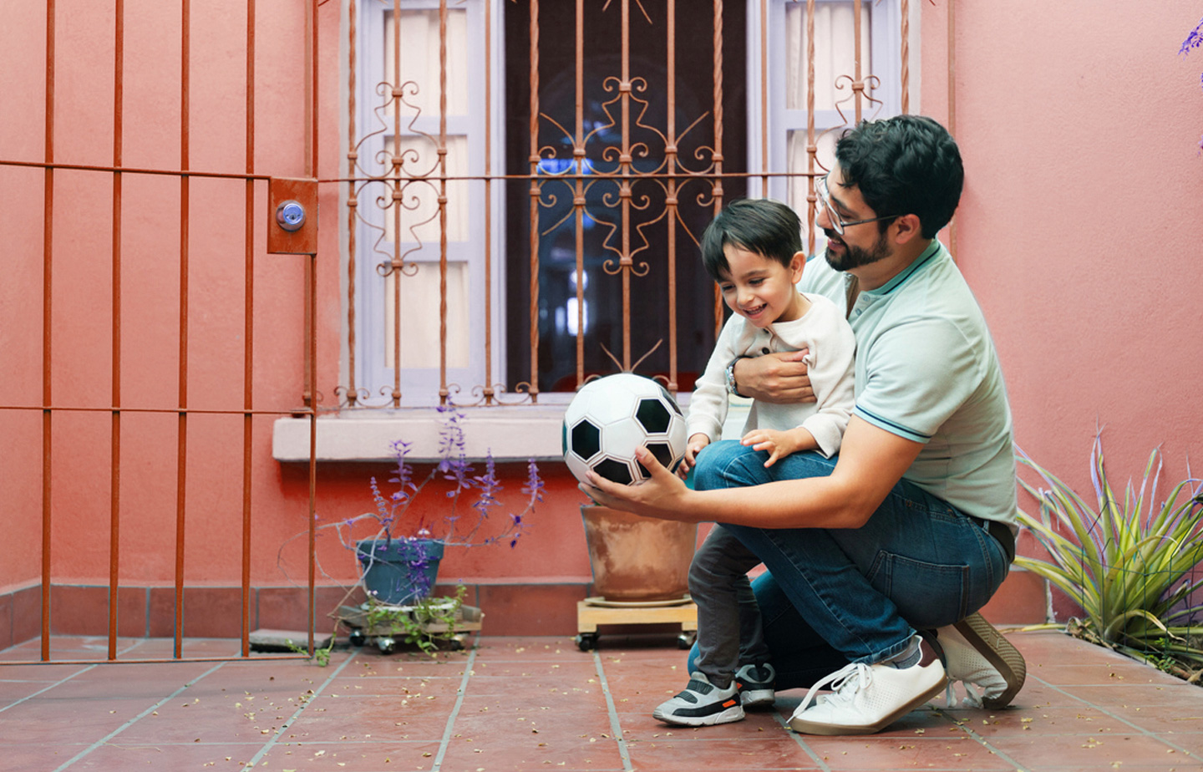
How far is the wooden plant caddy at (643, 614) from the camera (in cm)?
322.5
